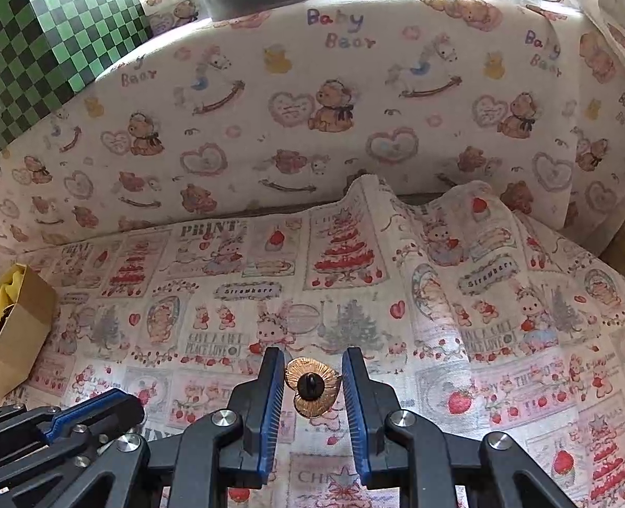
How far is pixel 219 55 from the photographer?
15.9 cm

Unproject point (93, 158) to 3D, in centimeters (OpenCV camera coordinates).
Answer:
(-17.7, -8.0, 20.8)

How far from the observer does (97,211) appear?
0.841ft

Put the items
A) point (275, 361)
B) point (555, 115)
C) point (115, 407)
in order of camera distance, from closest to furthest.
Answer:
point (275, 361)
point (115, 407)
point (555, 115)

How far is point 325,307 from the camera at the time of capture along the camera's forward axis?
7.06 inches

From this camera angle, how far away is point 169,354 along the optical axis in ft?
0.574

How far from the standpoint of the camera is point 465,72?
0.521 ft

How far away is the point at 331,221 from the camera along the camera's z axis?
0.225 metres

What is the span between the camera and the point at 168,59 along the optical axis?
15.6cm

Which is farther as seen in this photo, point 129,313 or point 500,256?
point 129,313

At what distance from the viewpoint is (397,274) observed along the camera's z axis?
6.57 inches

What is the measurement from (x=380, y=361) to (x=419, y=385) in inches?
0.97

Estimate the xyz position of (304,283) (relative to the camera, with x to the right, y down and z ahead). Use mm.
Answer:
(-5, 18, 194)

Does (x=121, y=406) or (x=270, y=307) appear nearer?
(x=121, y=406)

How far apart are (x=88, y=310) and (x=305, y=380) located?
0.663 feet

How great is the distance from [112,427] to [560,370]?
0.757 ft

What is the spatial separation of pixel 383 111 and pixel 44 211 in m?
0.333

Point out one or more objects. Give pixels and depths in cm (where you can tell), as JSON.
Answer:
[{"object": "padded bear-print cushion", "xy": [313, 130], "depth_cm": 20.0}, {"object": "green checkered box", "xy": [25, 62]}, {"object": "round gold earring", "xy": [313, 386], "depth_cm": 11.6}]
